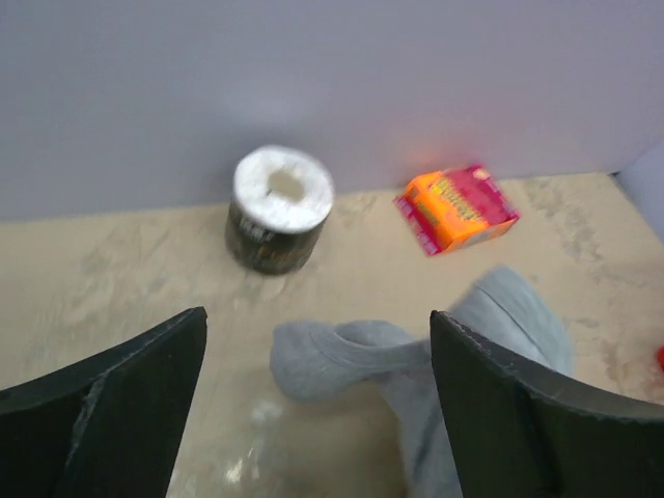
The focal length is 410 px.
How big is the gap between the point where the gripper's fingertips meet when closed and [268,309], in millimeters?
298

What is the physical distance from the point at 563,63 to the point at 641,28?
9.5 centimetres

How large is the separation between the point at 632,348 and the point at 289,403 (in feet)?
1.614

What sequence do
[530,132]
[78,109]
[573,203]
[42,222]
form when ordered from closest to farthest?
[78,109]
[42,222]
[530,132]
[573,203]

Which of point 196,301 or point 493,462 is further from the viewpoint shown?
point 196,301

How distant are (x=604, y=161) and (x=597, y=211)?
11.4cm

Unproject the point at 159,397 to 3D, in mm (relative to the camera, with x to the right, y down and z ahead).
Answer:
(-48, 39, 107)

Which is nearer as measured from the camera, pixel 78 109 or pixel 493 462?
pixel 493 462

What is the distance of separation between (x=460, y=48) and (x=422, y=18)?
0.213ft

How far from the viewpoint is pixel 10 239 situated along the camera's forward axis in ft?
1.291

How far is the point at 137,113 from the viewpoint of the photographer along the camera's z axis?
350 millimetres

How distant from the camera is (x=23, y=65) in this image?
288mm

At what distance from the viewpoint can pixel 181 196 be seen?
455 mm

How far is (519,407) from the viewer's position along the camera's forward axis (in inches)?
2.98

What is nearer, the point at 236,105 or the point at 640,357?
the point at 236,105

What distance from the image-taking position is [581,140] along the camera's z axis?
653 millimetres

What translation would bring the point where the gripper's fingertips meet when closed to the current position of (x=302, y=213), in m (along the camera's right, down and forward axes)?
(-0.026, -0.062, 0.236)

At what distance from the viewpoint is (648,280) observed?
0.651 meters

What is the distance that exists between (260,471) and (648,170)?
873 millimetres

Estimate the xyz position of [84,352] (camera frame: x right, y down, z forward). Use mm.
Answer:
(-230, 90, 362)

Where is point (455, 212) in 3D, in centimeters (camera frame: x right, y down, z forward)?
(15.6, -5.3, 53.8)

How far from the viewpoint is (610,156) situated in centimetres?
74.2

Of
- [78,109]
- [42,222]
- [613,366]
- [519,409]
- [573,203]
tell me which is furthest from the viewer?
[573,203]

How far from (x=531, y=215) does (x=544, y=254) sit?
74 mm

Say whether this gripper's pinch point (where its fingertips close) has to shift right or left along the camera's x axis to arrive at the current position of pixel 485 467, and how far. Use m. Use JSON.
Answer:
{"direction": "right", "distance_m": 0.042}

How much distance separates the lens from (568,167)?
72.5 centimetres

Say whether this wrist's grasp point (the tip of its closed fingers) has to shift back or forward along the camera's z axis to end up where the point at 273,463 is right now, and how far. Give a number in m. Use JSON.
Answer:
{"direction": "forward", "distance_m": 0.213}
